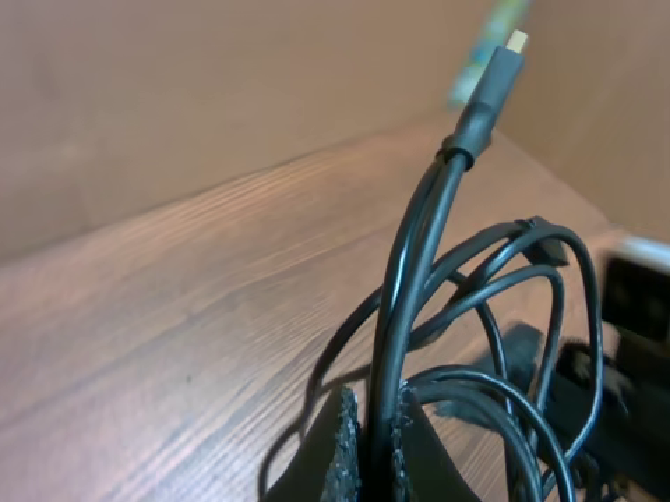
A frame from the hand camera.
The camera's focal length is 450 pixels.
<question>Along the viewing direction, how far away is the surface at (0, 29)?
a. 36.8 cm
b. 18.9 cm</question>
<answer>a. 36.8 cm</answer>
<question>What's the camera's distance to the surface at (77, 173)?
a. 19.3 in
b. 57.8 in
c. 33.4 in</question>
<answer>a. 19.3 in</answer>
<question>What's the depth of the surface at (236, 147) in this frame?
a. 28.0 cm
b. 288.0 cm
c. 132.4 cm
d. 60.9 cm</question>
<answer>d. 60.9 cm</answer>
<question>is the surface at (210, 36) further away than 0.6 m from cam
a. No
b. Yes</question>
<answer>a. No</answer>
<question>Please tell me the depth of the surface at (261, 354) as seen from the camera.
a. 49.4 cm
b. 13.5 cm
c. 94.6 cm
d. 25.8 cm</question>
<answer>a. 49.4 cm</answer>
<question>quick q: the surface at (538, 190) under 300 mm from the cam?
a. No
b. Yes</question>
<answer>a. No</answer>
